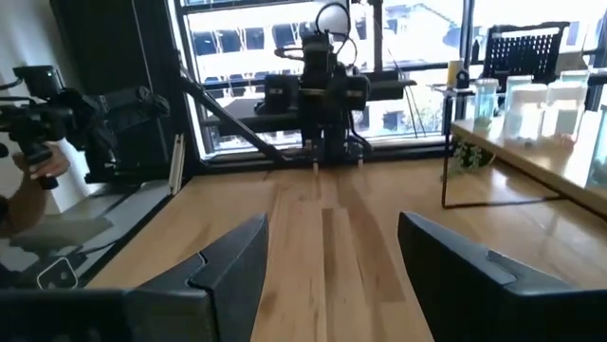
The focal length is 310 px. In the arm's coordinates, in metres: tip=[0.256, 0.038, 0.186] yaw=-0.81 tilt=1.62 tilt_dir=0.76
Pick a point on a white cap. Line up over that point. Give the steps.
White cap: pixel (527, 93)
Spot straight below the gripper: below the picture
Offset right in the picture ≈ 0.210 m
Offset up in the picture ≈ 0.218 m
Picture right, in the arm's axes = (cos(yaw), sin(yaw)) = (cos(-0.81), sin(-0.81)) = (0.689, -0.724)
Picture up, in the arm's axes = (-sin(yaw), cos(yaw)) = (0.724, 0.689)
Move = offset right × picture right + offset up × picture up = 0.210 × (0.689, -0.724) + 0.218 × (0.724, 0.689) = (0.303, -0.002) m
New position = tip + move = (0.256, 0.038) + (0.303, -0.002) = (0.559, 0.036) m
Length of the move = √(0.303² + (-0.002)²) = 0.303 m
Lined up before the move (within 0.02 m)? 0.303 ≥ 0.02, so no
